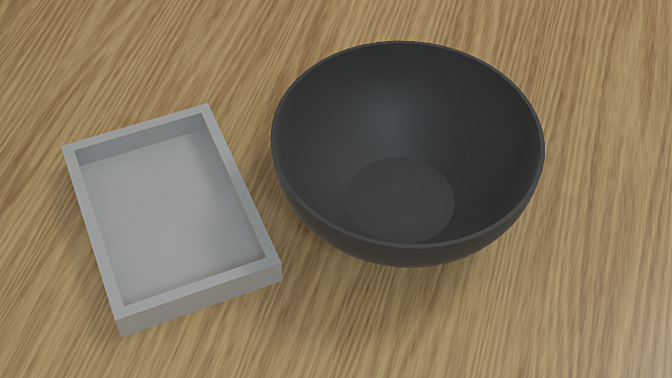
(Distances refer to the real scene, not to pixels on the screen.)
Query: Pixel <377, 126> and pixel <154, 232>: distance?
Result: 15.0 cm
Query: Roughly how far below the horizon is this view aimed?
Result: 52°
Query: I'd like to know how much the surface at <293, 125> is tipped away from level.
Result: 69°
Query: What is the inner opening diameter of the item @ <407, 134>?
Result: 14.5 cm
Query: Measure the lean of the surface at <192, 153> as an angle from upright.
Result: 90°
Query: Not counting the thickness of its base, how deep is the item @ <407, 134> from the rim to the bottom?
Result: 5.9 cm
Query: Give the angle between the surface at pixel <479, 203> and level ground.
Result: 38°
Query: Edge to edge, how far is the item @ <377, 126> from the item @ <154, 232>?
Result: 2.2 cm
